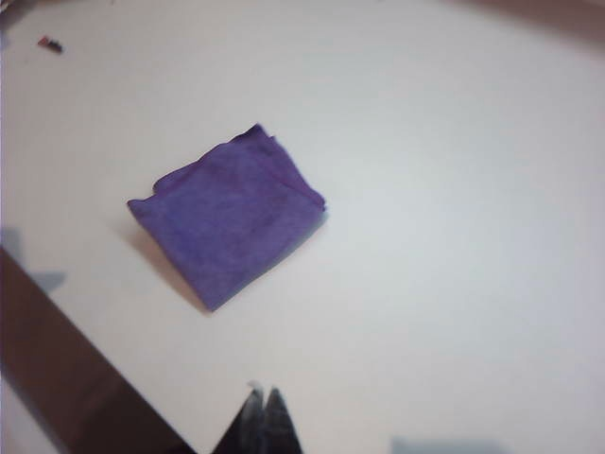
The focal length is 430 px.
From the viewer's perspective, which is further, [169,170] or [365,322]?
[169,170]

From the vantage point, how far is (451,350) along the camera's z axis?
364 mm

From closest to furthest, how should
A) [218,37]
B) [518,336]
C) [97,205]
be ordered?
[518,336] → [97,205] → [218,37]

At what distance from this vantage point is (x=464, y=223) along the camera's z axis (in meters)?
0.418

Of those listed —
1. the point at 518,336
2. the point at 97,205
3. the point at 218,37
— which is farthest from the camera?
the point at 218,37

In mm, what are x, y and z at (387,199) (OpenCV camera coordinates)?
(82, -27, 442)

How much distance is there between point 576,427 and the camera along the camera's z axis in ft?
1.068

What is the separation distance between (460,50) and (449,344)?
1.176 feet

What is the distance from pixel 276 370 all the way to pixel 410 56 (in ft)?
1.318

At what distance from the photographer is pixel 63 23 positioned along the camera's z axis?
0.662 metres

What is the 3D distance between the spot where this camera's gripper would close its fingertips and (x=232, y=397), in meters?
0.300

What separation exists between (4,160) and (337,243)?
43.7 cm

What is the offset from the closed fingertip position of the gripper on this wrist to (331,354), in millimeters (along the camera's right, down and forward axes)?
(29, 75, 280)

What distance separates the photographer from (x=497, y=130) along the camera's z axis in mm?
464

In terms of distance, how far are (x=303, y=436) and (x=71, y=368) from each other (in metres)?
0.227

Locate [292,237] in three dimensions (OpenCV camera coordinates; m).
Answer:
(-0.015, 0.012, 0.413)

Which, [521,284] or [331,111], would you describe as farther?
[331,111]

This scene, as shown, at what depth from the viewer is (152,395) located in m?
0.379

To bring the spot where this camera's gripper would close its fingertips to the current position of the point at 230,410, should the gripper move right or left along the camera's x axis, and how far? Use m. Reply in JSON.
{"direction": "left", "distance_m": 0.057}

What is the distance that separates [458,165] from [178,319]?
32.2cm

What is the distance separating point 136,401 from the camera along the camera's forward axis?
381 millimetres

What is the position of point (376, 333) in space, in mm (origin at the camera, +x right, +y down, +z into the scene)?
(61, 95, 379)

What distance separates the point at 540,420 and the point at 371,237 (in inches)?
7.97

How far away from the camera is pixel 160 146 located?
51.8 cm

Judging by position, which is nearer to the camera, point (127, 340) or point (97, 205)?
point (127, 340)

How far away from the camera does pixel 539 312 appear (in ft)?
1.214

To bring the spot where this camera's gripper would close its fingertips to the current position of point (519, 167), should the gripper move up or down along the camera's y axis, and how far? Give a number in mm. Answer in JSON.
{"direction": "up", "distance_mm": 96}
